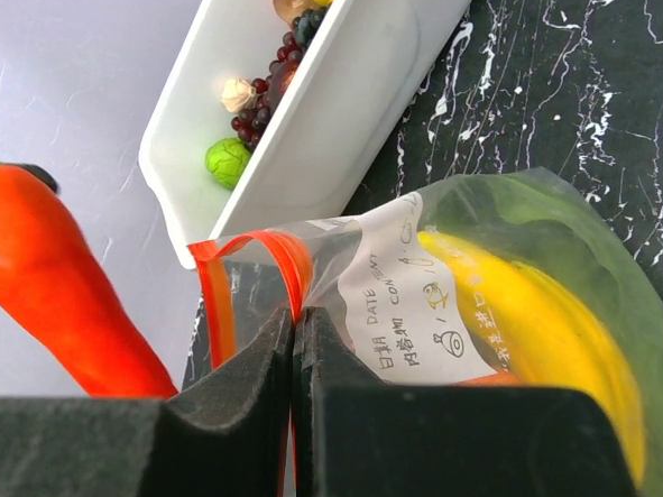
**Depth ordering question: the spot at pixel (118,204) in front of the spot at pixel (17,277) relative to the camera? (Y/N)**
N

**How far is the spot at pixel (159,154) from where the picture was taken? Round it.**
~26 inches

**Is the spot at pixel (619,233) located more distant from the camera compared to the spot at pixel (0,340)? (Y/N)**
N

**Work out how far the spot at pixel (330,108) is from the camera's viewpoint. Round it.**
~17 inches

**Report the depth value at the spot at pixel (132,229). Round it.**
~29 inches

